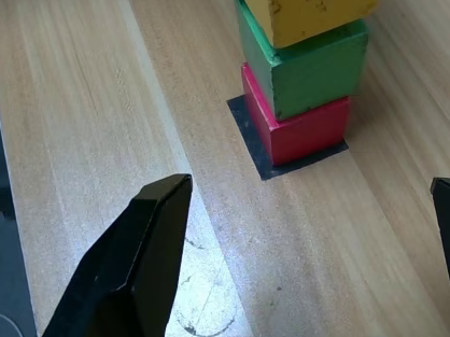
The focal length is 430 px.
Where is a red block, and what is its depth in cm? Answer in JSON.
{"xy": [297, 125], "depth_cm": 19.2}
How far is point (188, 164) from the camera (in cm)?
22.2
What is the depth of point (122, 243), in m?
0.088
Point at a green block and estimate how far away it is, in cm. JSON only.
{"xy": [304, 64], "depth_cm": 16.1}
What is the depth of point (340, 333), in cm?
18.4
